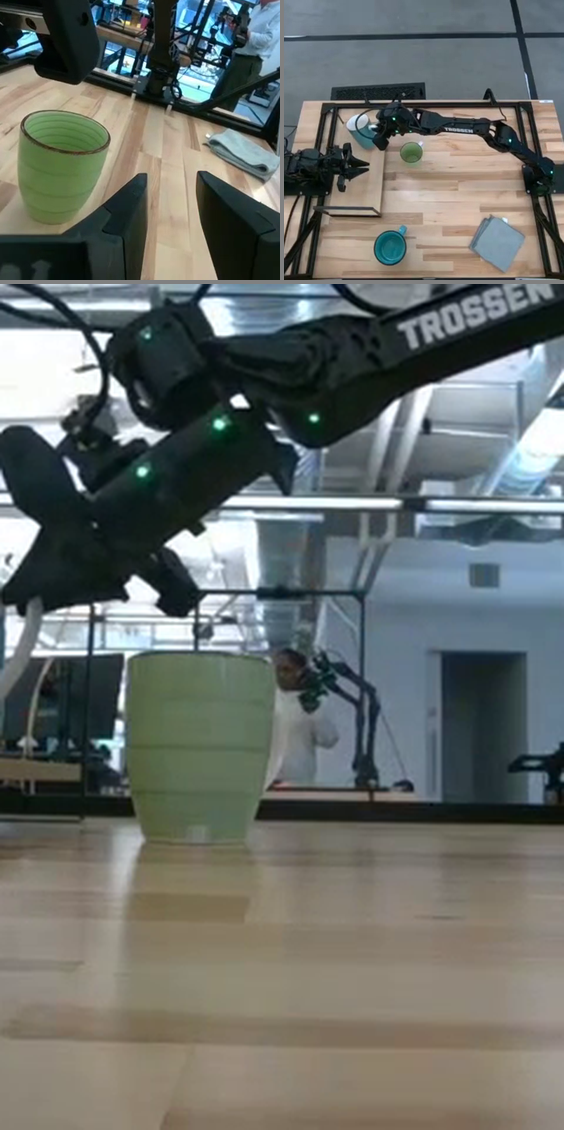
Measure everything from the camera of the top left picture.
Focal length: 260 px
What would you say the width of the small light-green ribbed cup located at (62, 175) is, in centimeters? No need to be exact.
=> I'd say 8 cm.
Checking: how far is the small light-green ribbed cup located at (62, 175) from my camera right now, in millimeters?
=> It's about 239 mm away.
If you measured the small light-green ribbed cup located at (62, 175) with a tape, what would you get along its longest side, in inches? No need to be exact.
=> I'd put the small light-green ribbed cup located at (62, 175) at 5 in.
